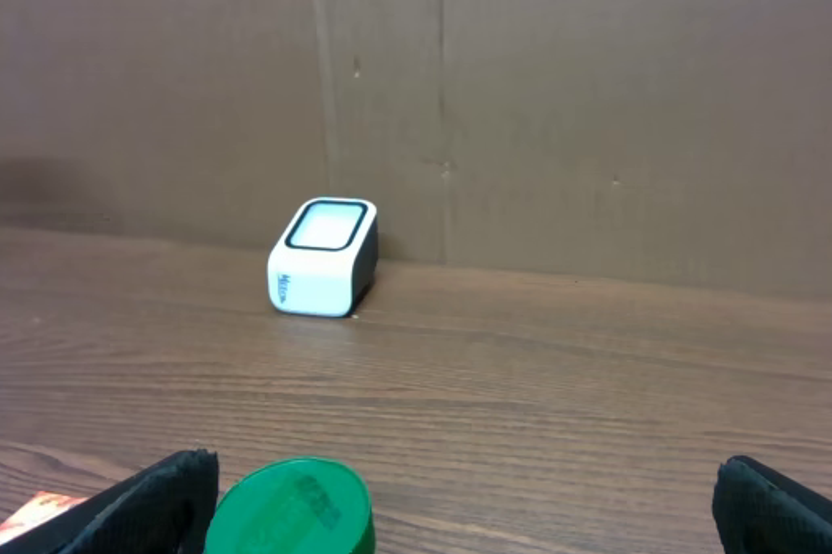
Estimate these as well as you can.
[request] Relative to where the hand is now, is the green lid left or right?
[reply] Left.
[request] quick one: wrist camera frame, up or down for the fingers to point at the green lid
[reply] Down.
[request] How far forward, along the gripper's axis, is the green lid from the tips of the jaws (centimetres)?
[reply] 7.4 centimetres.
